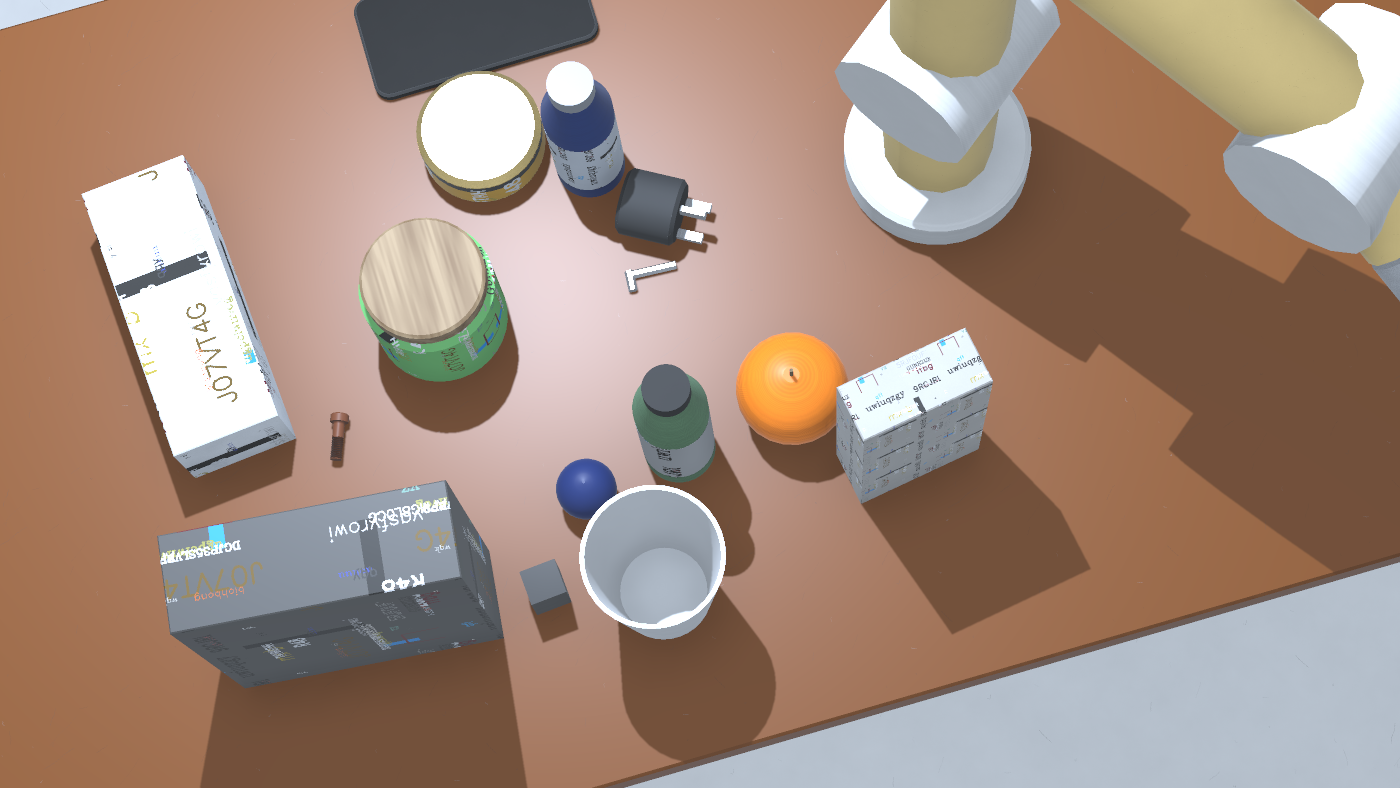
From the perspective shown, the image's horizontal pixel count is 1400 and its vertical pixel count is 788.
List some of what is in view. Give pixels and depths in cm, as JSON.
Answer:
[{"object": "jar", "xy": [432, 299], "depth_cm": 165.9}, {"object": "box", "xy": [188, 317], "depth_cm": 170.0}]

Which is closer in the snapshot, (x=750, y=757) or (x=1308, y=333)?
(x=1308, y=333)

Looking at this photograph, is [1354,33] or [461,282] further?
[461,282]

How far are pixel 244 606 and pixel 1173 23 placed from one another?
61.8cm

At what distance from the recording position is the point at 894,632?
168.3 cm

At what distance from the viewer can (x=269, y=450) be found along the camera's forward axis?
1.737 metres

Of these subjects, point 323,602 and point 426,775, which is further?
point 426,775

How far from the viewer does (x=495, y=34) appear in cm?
180.0

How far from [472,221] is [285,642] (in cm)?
34.4

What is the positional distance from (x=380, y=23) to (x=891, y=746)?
1052mm

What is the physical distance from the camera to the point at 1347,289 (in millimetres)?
1729

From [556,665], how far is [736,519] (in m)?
0.151

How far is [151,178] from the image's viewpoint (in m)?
1.727

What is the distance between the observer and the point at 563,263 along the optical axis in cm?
176.1

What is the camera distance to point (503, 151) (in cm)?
174.8

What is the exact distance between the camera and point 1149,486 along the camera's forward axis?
5.578ft

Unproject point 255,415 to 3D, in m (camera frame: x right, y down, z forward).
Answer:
(-0.287, 0.014, 1.680)

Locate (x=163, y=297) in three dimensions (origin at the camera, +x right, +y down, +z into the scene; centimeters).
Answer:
(-35.2, -6.3, 170.5)
